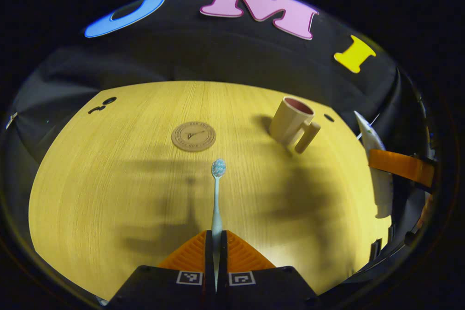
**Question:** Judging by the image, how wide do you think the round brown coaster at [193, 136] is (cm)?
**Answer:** 9.1cm

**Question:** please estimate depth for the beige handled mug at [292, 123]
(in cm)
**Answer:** 25.4cm

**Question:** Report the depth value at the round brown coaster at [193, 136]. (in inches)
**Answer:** 11.2in

